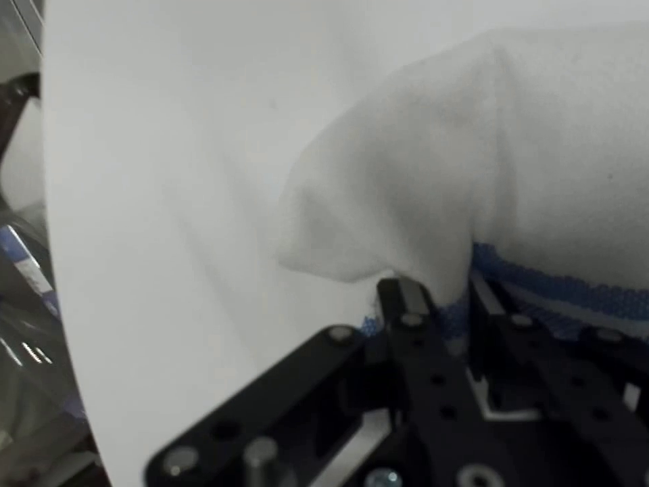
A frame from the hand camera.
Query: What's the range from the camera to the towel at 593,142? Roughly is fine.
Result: 5 inches.
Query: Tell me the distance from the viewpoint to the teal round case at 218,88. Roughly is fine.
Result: I can't find the teal round case in this picture.
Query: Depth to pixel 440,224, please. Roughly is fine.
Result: 6 inches.
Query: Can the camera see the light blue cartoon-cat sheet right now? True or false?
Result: False.
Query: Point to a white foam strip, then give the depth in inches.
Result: There isn't a white foam strip in this view.
